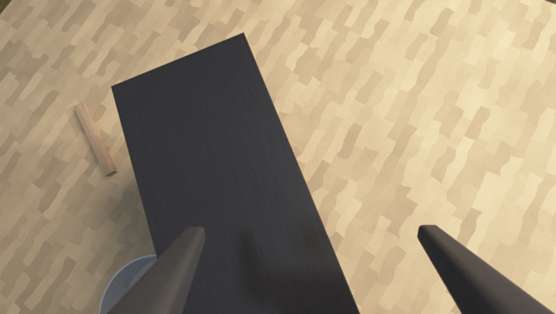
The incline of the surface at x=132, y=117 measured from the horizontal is 0°.
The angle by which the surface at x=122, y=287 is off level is 83°.
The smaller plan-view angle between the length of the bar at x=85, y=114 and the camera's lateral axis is 59°.
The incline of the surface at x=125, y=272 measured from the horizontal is 87°.
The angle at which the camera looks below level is 75°.
